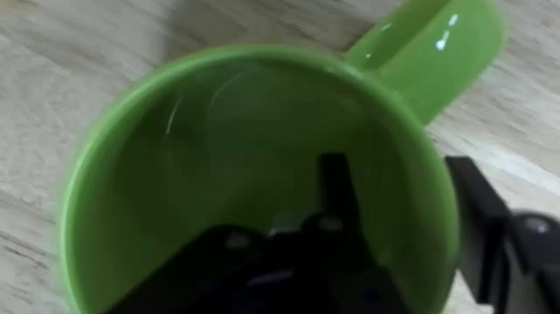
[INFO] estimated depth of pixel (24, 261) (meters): 0.241
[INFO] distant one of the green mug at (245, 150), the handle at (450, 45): green mug
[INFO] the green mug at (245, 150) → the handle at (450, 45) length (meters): 0.075
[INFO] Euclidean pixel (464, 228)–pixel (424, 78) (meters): 0.039
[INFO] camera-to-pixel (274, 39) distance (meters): 0.221
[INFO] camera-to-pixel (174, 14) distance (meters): 0.219
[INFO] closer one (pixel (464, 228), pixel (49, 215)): pixel (464, 228)
